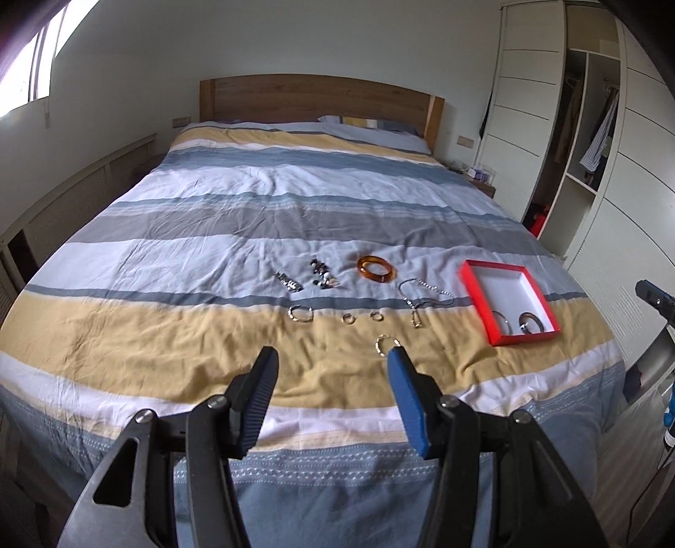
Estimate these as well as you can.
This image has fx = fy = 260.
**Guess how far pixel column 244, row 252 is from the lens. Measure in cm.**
Pixel column 244, row 252 sits about 50.0 centimetres away.

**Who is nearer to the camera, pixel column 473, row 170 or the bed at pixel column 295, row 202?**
The bed at pixel column 295, row 202 is nearer.

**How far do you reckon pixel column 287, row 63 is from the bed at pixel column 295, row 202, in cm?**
Roughly 151.0 centimetres.

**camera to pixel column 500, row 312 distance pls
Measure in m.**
Roughly 0.473 metres from the viewpoint.

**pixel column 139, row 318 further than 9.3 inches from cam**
Yes

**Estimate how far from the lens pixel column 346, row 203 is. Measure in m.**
Approximately 0.750 metres.

